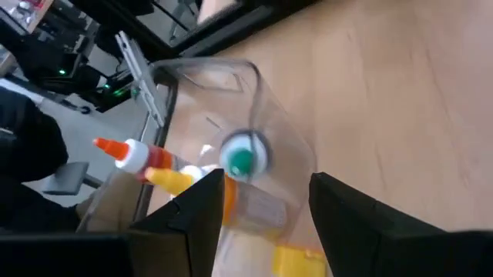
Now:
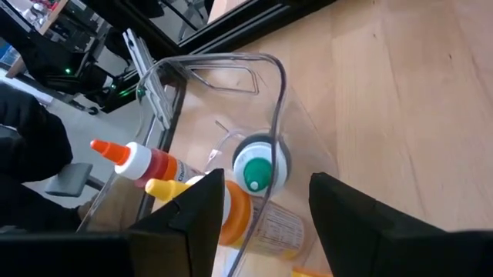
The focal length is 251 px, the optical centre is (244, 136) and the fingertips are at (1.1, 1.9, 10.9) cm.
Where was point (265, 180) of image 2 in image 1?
[246, 167]
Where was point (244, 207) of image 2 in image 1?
[230, 192]
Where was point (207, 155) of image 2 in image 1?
[200, 149]
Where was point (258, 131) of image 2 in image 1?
[242, 126]
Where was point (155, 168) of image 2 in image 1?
[153, 163]
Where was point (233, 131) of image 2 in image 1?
[223, 127]
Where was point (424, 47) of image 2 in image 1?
[391, 48]
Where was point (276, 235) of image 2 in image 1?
[261, 216]
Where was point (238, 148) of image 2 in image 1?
[225, 140]
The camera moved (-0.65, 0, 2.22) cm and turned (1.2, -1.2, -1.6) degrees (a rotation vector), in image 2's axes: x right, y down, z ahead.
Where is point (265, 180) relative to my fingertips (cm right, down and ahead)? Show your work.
Same point in image 1: (246, 167)
Lens distortion: small
Corrected for the turn = (246, 167) rotated by (-1.2, 1.2, 1.6) degrees = (250, 172)
Parallax in x = 250 - 265 = -15 px
Pixels from centre = 250 - 244 = 6 px
Depth = (focal length · move right - pixels from centre · move ahead) / parallax = (251 · (-0.65) - 6 · 2.22) / (-15) = (-163.15 - 13.32) / (-15) = -176.47 / (-15) = 11.8 cm
Right of the camera = (x - centre x) · depth / focal length = (265 - 244) · 11.8 / 251 = 1.0 cm
Down from the camera = (y - centre y) · depth / focal length = (180 - 136) · 11.8 / 251 = 2.1 cm
Offset = (right, down, depth) - fingertips = (1.0, 2.1, 11.8) - (1.1, 1.9, 10.9) = (-0.1, 0.2, 0.9) cm
If I closed now, would that point be between the fingertips? maybe
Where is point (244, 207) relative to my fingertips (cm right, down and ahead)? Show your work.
Same point in image 1: (230, 192)
Lens distortion: small, but the parallax is too slight for a reliable depth
Depth ≈ 12.9 cm
Right of the camera = (x - centre x) · depth / focal length = (244 - 244) · 12.9 / 251 = 0.0 cm
Down from the camera = (y - centre y) · depth / focal length = (207 - 136) · 12.9 / 251 = 3.6 cm
Offset = (right, down, depth) - fingertips = (0.0, 3.6, 12.9) - (1.1, 1.9, 10.9) = (-1.1, 1.7, 2.0) cm
If I closed now, would that point be between the fingertips? no
